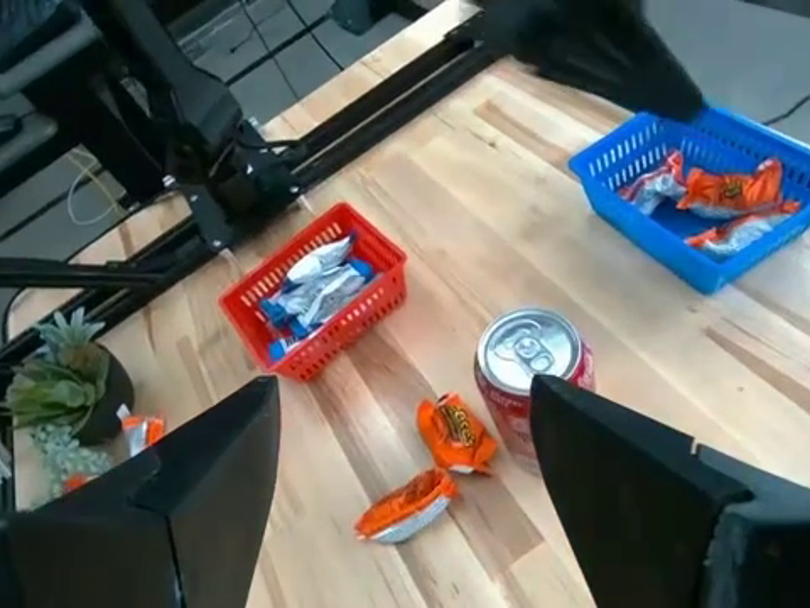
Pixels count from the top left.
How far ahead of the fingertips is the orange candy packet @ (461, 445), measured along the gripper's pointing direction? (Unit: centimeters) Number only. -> 22.9
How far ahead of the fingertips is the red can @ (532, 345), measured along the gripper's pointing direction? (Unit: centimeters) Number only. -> 17.7
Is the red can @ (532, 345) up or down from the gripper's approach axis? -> down
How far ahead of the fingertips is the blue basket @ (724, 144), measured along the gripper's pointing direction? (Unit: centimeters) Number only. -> 35.1
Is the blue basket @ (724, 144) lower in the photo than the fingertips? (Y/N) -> N
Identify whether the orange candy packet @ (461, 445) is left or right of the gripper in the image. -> right
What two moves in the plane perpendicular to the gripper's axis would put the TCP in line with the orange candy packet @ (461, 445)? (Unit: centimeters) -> right: 5.8, down: 17.2
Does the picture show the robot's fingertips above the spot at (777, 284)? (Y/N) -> N
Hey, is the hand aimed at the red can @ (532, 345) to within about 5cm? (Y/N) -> N
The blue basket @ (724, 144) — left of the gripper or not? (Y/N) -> N
